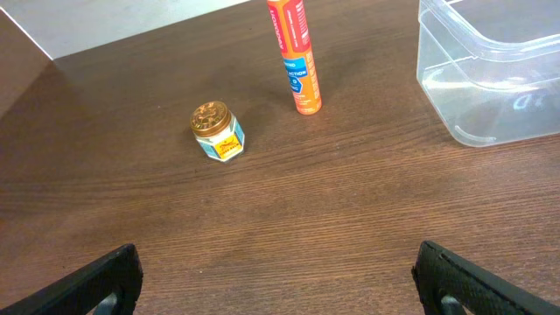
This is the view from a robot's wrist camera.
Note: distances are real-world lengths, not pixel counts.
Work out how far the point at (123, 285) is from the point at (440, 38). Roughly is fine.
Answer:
approximately 25 centimeters
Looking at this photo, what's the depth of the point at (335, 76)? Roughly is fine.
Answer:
approximately 33 centimeters
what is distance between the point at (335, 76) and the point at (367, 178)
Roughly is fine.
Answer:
approximately 15 centimeters
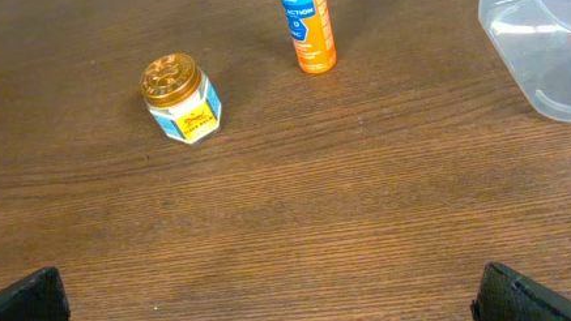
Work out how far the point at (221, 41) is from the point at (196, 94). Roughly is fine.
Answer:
approximately 11 centimeters
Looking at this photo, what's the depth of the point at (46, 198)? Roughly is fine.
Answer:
approximately 30 centimeters
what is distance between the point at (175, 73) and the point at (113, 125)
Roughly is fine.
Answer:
approximately 10 centimeters
